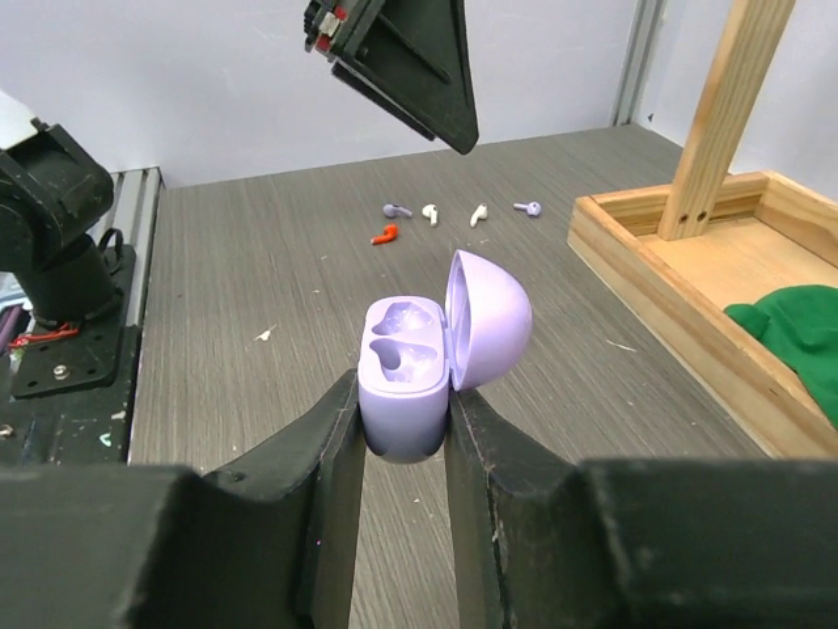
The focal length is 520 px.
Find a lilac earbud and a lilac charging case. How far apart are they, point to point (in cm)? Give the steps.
Lilac earbud: at (533, 209), depth: about 57.3 cm
Lilac charging case: at (420, 350), depth: about 12.0 cm
Difference across the image: about 18.7 cm
Depth difference = 57.3 - 12.0 = 45.3 cm
Straight-line distance = sqrt(difference across the image^2 + depth difference^2) = sqrt(18.7^2 + 45.3^2) = 49.0 cm
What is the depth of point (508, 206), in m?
0.59
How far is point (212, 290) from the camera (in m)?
0.48
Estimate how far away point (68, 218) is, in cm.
36.2
